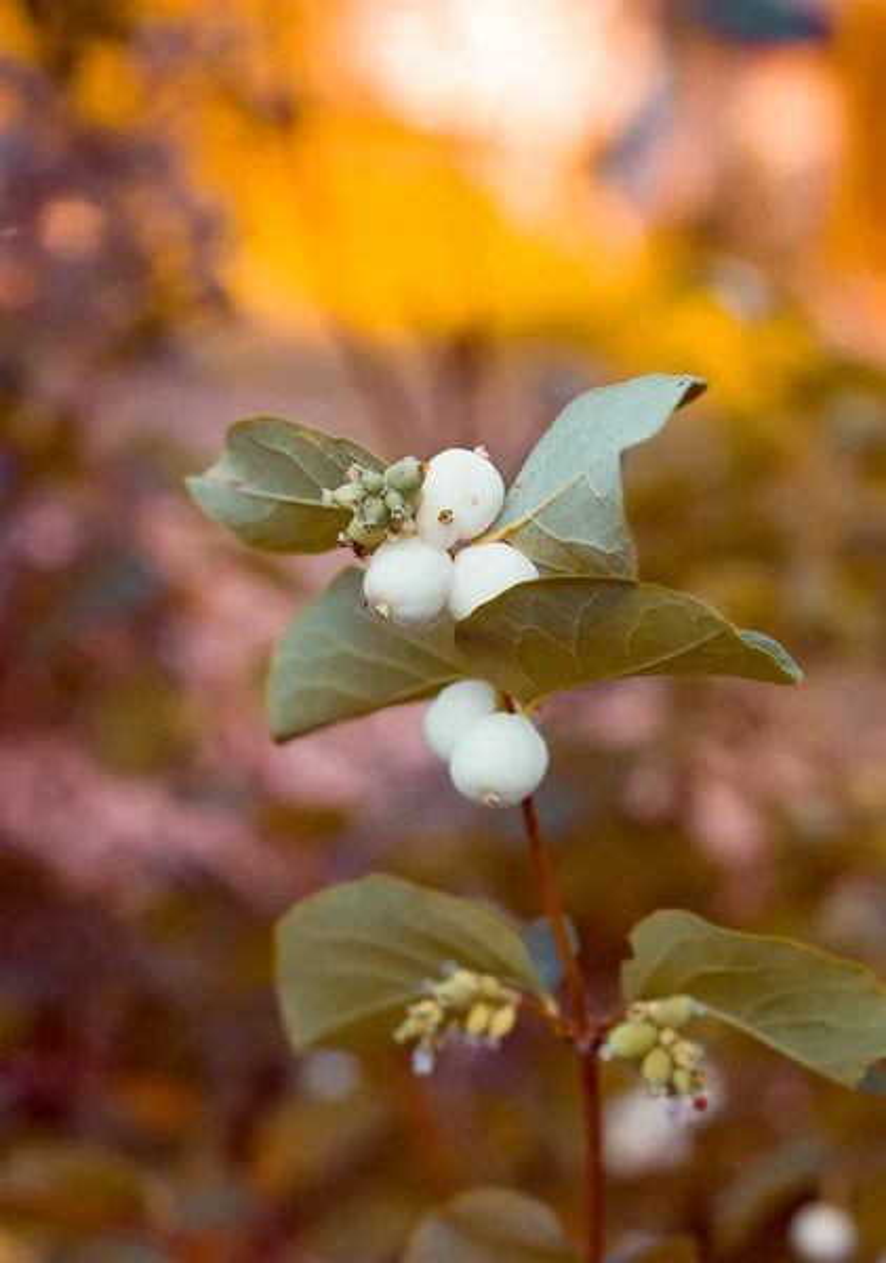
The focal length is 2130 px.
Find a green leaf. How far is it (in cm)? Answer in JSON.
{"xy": [607, 638], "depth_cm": 26.0}
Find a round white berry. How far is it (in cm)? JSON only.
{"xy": [499, 760], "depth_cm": 25.9}
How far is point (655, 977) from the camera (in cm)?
29.9
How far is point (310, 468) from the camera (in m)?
0.271
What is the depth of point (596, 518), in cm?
25.2
